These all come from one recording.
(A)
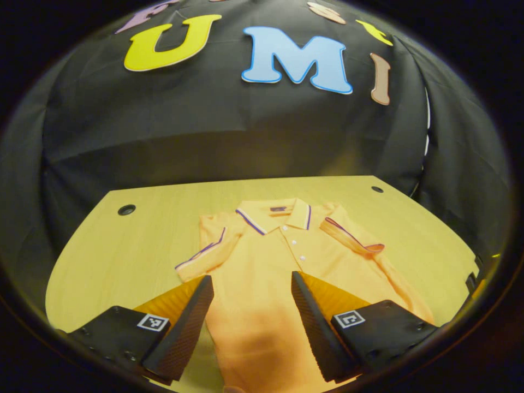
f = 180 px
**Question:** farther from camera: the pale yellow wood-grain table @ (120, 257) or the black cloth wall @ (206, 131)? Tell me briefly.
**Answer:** The black cloth wall is the farther one.

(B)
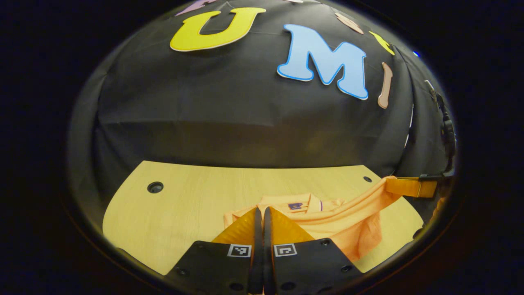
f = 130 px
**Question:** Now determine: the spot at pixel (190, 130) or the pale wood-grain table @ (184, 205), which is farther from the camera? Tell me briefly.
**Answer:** The spot at pixel (190, 130) is deeper.

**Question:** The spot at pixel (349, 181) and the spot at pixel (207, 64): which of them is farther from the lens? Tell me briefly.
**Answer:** the spot at pixel (349, 181)

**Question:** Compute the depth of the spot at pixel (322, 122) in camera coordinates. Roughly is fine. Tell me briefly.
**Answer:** I'd say 44 cm.

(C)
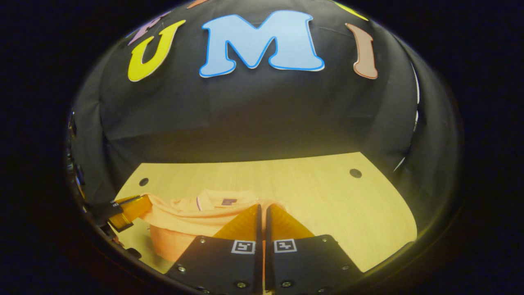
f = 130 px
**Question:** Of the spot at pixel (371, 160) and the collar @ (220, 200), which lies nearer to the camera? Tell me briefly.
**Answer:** Pretty sure it's the collar @ (220, 200).

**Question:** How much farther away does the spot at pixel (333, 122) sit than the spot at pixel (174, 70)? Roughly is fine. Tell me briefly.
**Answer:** I'd say 14 cm.

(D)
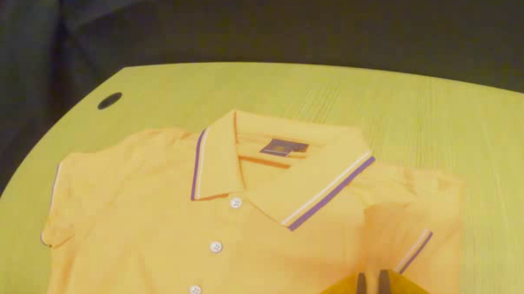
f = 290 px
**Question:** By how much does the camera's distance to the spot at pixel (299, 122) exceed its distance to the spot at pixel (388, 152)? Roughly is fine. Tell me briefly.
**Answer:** The spot at pixel (299, 122) is 5 cm farther back.

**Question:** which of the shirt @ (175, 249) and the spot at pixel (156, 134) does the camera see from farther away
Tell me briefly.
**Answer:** The spot at pixel (156, 134), I'd say.

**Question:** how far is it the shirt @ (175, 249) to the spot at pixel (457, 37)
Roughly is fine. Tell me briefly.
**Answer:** ~40 cm

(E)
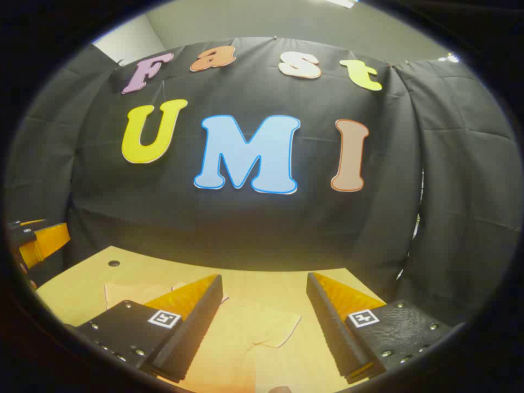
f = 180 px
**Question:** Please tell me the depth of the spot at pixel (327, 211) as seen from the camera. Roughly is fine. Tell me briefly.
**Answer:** Looks like 60 cm.

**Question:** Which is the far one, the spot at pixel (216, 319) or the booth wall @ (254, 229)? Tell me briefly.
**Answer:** It would be the booth wall @ (254, 229).

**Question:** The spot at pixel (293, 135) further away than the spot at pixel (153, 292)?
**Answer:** Yes

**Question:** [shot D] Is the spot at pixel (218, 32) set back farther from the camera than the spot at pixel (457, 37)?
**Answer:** Yes

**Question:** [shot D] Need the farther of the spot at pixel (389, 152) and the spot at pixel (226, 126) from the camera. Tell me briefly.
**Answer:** That would be the spot at pixel (226, 126).

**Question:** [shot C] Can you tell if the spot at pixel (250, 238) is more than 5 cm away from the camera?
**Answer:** Yes

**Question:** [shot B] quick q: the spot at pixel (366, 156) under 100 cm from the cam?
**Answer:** Yes

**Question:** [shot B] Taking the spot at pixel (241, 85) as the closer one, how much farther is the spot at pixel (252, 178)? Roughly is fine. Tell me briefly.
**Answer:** Roughly 7 cm.

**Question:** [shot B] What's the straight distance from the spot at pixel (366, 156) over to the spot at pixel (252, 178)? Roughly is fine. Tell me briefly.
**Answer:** 66 cm or so.

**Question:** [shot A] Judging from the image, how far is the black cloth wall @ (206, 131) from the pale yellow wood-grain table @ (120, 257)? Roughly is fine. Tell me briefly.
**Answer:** ~46 cm

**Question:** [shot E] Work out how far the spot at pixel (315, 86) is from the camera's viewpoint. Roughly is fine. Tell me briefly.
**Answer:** 54 cm, roughly.

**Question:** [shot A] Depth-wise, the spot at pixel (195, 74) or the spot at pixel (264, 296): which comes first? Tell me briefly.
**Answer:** the spot at pixel (264, 296)

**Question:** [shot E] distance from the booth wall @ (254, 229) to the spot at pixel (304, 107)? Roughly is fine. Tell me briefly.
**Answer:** Close to 53 cm.

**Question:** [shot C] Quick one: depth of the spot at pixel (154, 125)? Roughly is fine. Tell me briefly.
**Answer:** Close to 37 cm.

